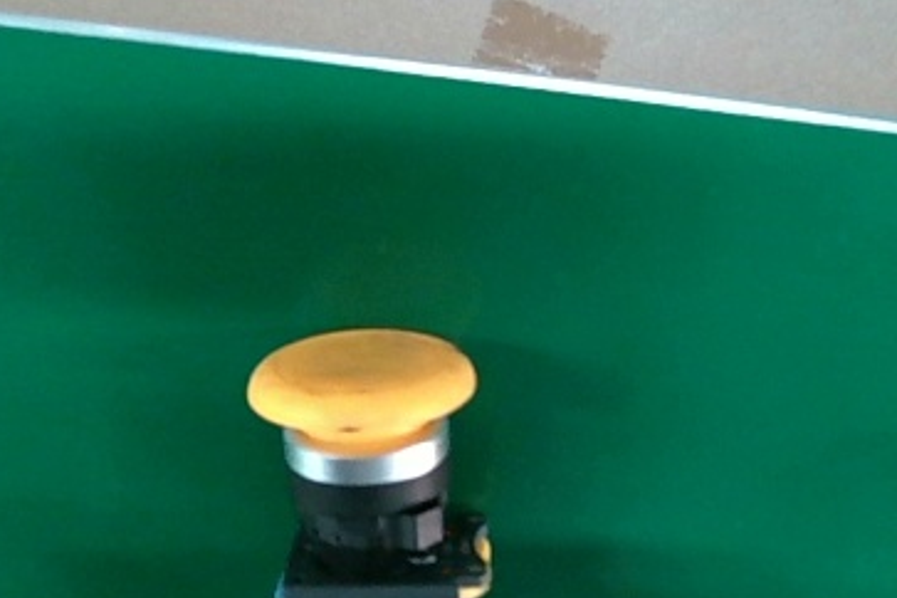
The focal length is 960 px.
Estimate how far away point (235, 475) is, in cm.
18.7
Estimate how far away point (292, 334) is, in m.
0.18
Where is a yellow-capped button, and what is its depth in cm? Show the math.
Position in the image: (364, 391)
Edges: (248, 391), (473, 391)
Span in the image = 473 - 248 = 225 px
Physical span ≈ 3.8 cm
Depth = focal length * physical span / span in the image = 960 * 3.8 / 225 = 16.2 cm
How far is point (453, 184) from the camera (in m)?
0.17
